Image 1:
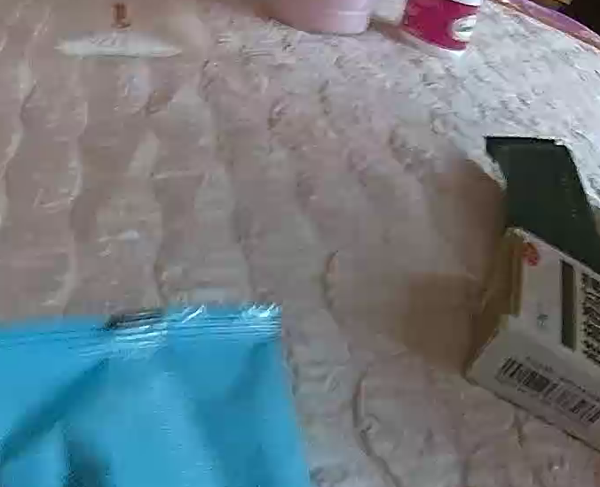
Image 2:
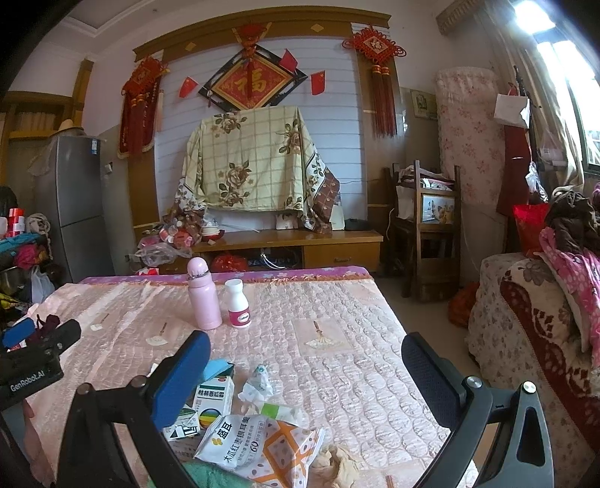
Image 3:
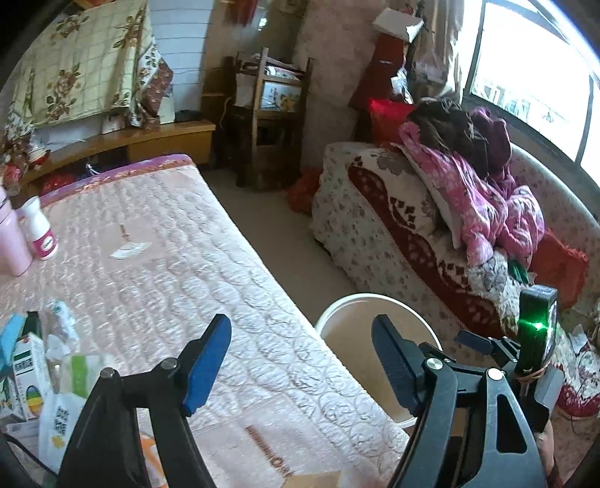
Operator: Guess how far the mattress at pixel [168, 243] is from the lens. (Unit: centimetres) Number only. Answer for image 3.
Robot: 31
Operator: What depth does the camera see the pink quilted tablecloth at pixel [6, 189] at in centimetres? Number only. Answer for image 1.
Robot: 19
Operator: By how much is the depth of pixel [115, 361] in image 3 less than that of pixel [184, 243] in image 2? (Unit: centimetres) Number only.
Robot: 127
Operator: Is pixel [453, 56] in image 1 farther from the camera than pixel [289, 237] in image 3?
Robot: No
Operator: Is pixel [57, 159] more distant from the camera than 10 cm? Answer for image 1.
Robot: Yes
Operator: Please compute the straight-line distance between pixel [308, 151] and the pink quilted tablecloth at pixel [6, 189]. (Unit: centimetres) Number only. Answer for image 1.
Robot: 12
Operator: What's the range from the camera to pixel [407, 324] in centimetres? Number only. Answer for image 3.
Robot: 42
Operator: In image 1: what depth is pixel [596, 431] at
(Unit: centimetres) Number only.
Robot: 15
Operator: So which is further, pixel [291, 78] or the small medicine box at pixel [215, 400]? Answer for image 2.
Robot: pixel [291, 78]
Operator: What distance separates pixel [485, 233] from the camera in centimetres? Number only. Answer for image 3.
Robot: 52
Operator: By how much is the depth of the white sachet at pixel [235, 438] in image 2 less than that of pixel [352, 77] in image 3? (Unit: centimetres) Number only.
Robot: 98
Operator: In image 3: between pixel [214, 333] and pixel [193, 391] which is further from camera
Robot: pixel [214, 333]
